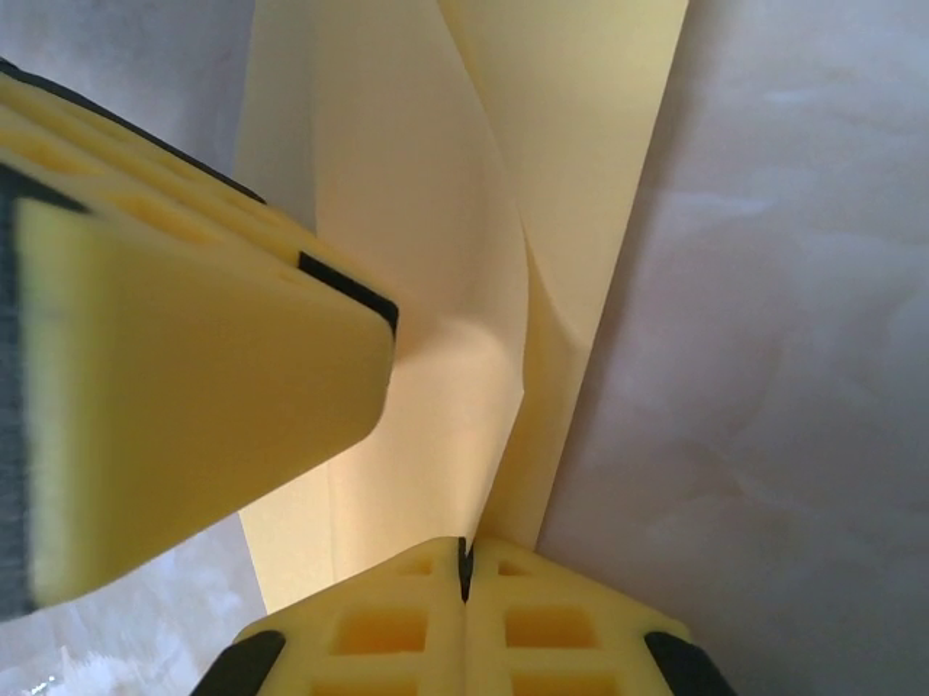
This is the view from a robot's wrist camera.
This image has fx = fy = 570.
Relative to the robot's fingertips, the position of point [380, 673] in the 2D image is lower.
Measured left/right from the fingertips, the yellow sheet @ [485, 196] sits 0.3 cm right.
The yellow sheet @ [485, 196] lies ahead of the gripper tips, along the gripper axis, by 2.2 cm.
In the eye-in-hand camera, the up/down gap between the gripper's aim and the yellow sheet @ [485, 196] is 5.6 cm up.
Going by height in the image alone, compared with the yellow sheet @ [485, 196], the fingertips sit lower.
